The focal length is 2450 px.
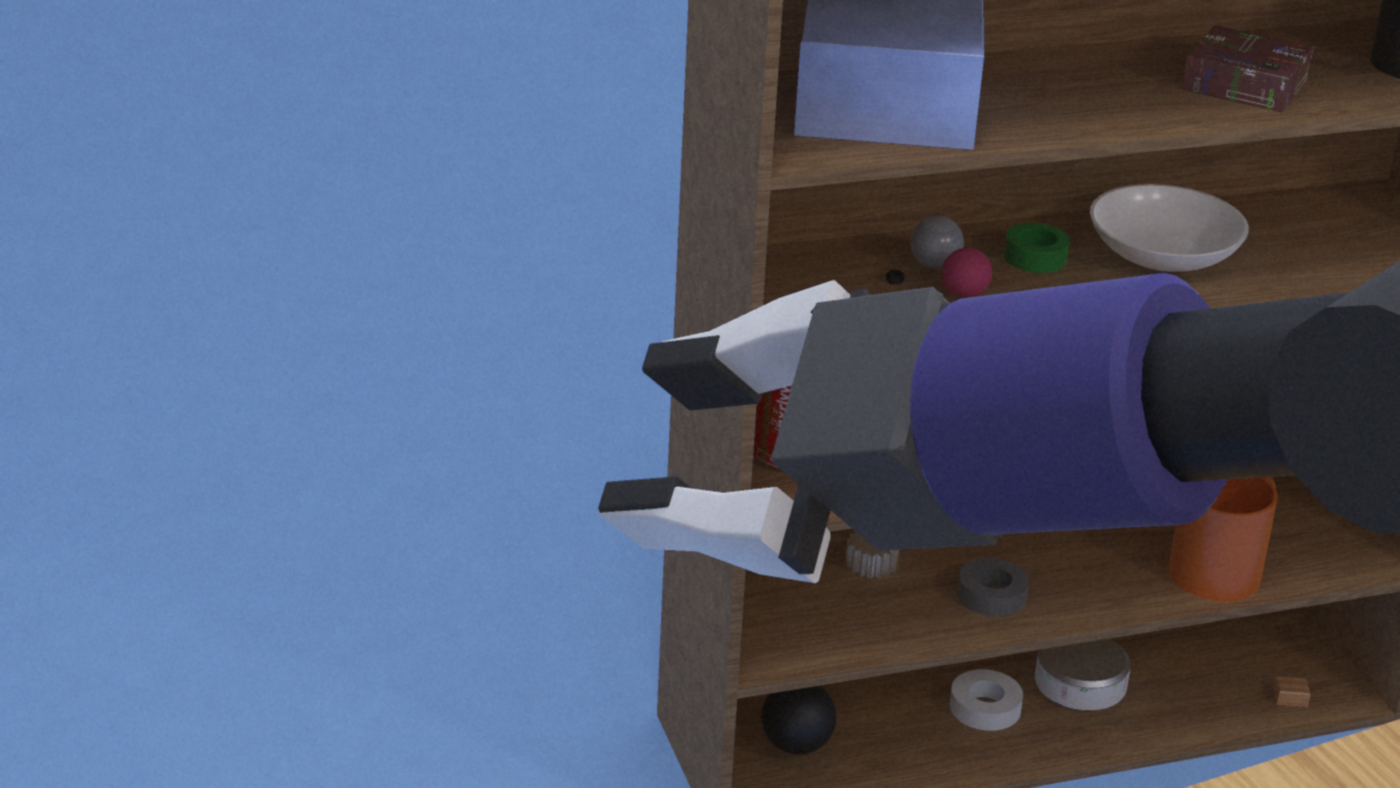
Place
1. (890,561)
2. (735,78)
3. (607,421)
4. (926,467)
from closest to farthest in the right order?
(926,467) → (735,78) → (890,561) → (607,421)

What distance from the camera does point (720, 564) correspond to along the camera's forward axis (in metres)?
1.969

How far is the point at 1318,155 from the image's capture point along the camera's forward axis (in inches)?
83.78

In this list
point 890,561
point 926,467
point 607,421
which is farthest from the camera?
point 607,421

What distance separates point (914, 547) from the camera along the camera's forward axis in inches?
27.69

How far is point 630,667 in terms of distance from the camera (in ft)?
7.504

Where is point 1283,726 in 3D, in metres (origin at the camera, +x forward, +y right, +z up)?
(2.239, 0.534, -0.304)

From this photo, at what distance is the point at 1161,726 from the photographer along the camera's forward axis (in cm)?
223.1

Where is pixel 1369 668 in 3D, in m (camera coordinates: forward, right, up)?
(2.295, 0.628, -0.257)

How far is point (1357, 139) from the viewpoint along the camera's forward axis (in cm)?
213.2

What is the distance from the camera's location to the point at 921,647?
6.759 ft

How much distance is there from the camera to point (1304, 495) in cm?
228.7

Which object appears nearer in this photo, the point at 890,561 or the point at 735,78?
the point at 735,78

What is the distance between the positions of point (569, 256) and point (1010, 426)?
2.361m

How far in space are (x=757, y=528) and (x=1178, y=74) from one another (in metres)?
1.349

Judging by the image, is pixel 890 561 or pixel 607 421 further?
pixel 607 421

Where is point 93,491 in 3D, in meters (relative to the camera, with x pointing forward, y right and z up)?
(2.497, -0.619, -0.100)

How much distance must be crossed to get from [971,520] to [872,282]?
1.305m

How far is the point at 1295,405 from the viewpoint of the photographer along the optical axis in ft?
1.925

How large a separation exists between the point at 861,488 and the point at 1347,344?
155 millimetres

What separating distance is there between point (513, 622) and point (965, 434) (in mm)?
1728

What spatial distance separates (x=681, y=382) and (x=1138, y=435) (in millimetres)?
180
